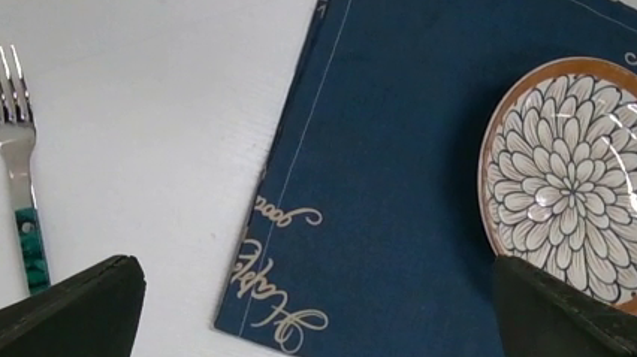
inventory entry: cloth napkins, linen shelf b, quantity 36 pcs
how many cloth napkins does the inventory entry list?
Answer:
36 pcs
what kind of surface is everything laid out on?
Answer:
it's all on a plain white surface that looks like a tabletop.
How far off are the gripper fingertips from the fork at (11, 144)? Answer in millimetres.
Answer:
290 millimetres
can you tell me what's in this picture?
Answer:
a round dish with a petal pattern and brown rim sits on a dark blue cloth, with a green-handled fork off to the left and two dark gripper fingers at the bottom.
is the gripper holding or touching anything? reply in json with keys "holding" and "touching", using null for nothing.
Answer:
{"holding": null, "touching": null}
